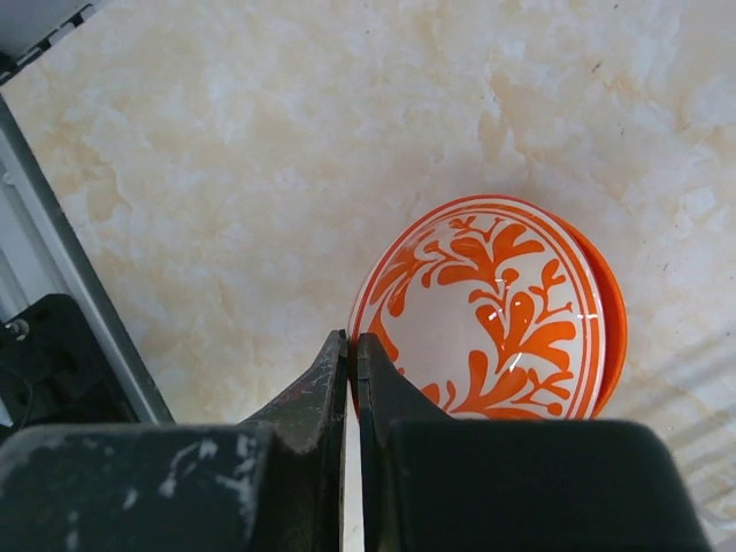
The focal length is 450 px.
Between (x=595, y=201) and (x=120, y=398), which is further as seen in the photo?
(x=120, y=398)

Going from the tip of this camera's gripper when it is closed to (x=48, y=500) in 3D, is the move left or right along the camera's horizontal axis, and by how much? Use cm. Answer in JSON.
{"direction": "left", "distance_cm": 1.8}

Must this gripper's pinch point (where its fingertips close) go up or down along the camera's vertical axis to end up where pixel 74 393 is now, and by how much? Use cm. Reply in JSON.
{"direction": "down", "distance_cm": 5.0}

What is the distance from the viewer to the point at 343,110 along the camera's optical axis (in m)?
0.265

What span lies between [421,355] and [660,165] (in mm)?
175

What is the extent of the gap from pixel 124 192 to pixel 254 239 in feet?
0.309

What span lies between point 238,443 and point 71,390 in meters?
0.304

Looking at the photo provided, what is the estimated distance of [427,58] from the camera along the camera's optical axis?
0.845 feet

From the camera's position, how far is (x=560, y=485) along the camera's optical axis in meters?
0.032

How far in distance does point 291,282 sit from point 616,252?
0.181m

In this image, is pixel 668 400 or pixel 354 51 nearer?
pixel 668 400

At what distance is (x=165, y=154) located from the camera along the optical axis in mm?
282

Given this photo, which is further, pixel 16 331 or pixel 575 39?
pixel 16 331

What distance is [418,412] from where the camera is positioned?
8.5cm

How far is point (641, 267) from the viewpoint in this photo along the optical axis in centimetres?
23.7

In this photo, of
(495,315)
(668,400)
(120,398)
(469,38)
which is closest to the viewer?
(495,315)

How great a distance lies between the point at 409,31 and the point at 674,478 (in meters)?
0.277

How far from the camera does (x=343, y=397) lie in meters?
0.093

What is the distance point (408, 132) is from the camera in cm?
25.8

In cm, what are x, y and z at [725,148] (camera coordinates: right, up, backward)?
(18.6, 6.8, -23.2)

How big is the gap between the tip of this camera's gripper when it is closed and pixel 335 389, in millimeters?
51

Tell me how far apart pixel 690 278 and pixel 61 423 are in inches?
14.56

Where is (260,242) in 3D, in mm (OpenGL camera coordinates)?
(-64, 23, -271)

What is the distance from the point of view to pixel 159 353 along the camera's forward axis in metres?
0.279

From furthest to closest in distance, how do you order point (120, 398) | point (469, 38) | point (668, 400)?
point (120, 398) → point (469, 38) → point (668, 400)

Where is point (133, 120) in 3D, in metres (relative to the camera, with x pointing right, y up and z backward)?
(-0.150, 0.102, -0.286)

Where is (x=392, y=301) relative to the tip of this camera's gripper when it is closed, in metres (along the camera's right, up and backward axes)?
(0.013, 0.012, -0.013)
